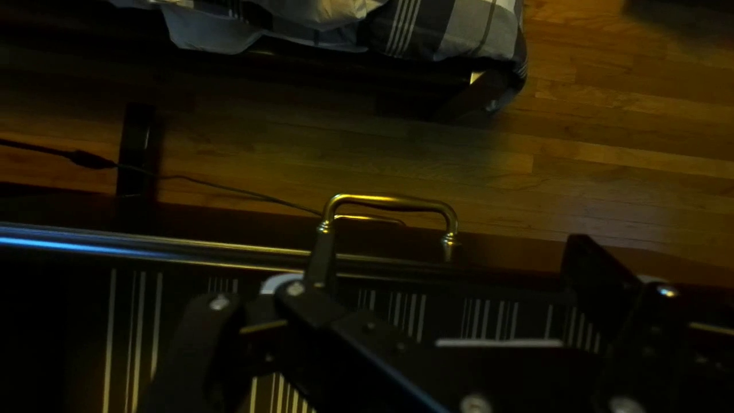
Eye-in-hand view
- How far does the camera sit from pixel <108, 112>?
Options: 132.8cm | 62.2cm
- 132.8cm
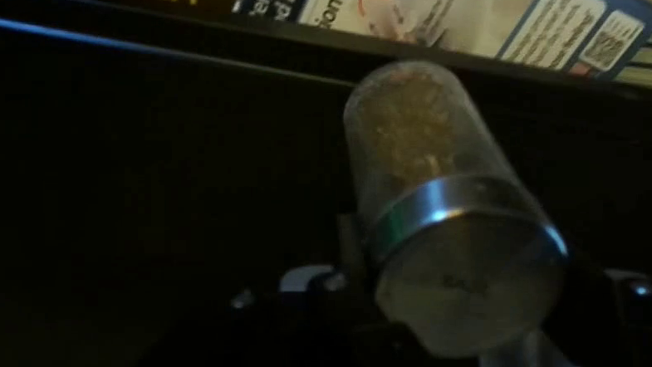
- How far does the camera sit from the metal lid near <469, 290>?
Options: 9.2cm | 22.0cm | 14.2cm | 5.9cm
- 14.2cm
